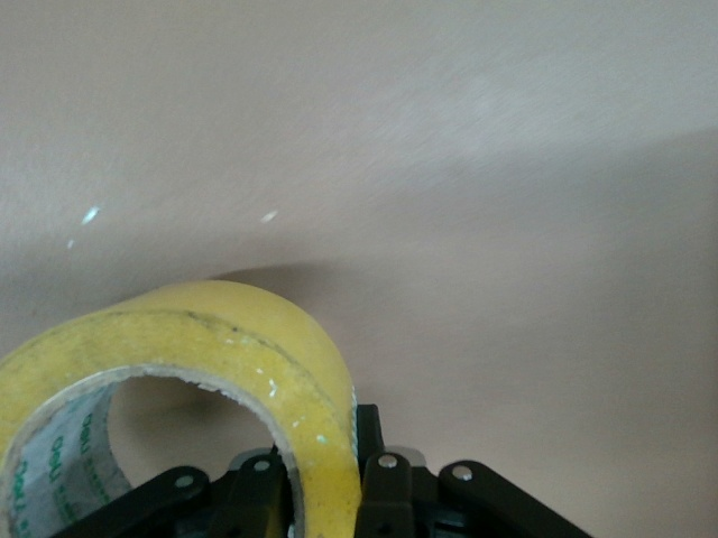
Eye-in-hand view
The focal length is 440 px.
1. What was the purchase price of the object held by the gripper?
The photo cannot show that.
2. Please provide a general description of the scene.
A black gripper with visible metal screws is positioned at the bottom of the view, with one of its fingers passing into the hole of a yellow roll of tape. The background is a plain, beige-grey surface with soft shadows and a few small pale specks.
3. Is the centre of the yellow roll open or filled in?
The centre of the yellow roll is open.
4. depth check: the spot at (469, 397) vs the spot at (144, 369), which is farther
The spot at (469, 397).
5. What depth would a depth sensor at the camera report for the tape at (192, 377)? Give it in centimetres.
10.3 centimeters.
